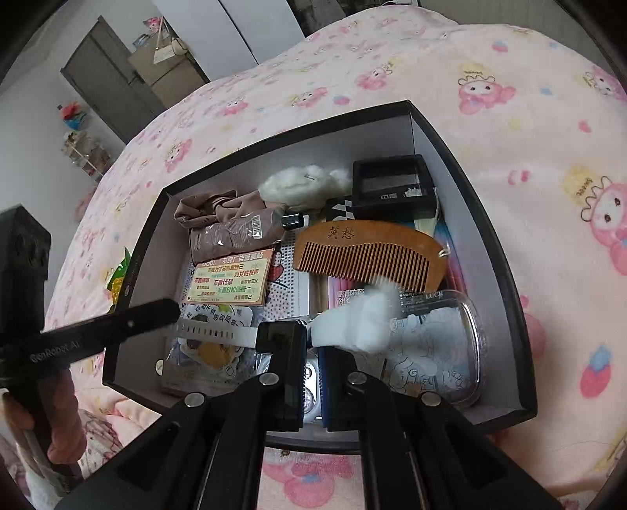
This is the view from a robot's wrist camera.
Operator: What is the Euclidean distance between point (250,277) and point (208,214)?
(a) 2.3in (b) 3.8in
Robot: (b) 3.8in
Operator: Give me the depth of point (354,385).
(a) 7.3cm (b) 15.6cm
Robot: (a) 7.3cm
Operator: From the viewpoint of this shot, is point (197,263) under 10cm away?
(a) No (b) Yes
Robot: (a) No
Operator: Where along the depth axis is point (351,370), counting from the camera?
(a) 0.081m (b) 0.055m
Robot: (a) 0.081m
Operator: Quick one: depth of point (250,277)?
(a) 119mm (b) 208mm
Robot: (b) 208mm
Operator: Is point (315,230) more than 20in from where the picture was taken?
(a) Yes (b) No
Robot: (b) No
